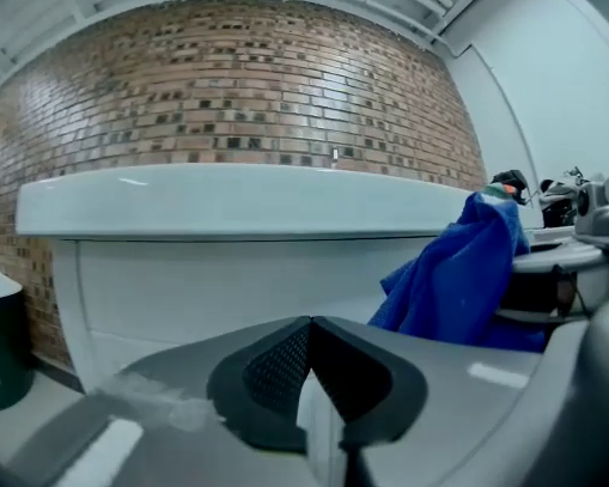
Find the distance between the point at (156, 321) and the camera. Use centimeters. 12.4 cm from the camera.
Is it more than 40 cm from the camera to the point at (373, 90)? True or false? True.
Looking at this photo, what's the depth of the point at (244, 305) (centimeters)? Roughly 14.1 cm from the viewpoint.
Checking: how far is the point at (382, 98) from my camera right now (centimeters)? 69.8 cm or so.
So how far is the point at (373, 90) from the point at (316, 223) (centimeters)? Close to 100.9 cm.
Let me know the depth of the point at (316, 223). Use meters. 0.109 m from the camera.
